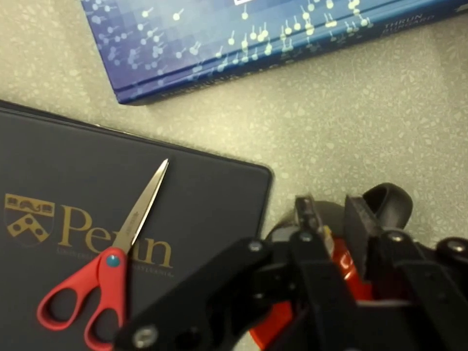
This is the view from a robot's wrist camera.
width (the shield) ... 3.6 cm
